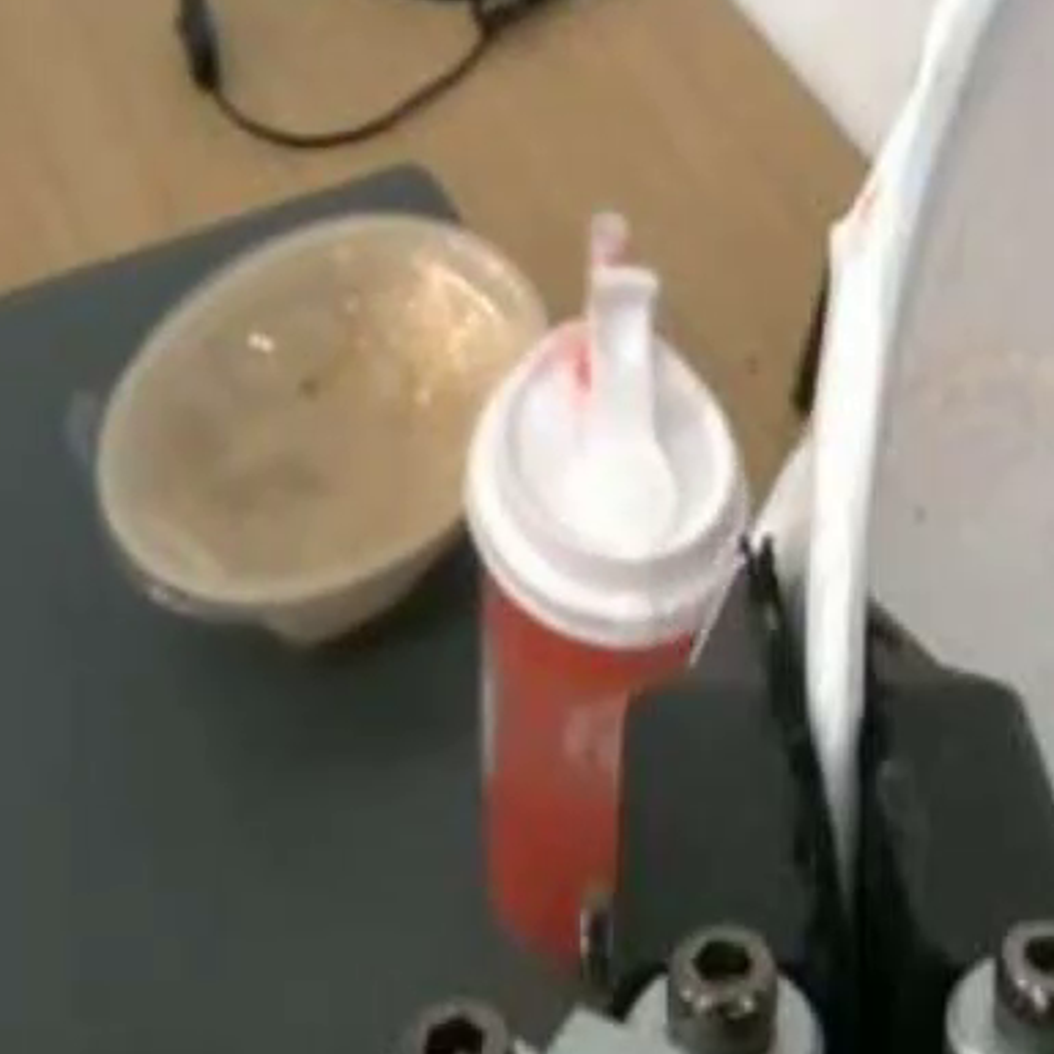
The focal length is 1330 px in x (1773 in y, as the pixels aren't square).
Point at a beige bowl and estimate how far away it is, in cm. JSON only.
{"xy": [283, 450], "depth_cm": 60.3}
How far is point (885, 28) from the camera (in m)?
0.830
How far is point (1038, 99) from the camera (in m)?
0.180
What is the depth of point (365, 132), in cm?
76.8
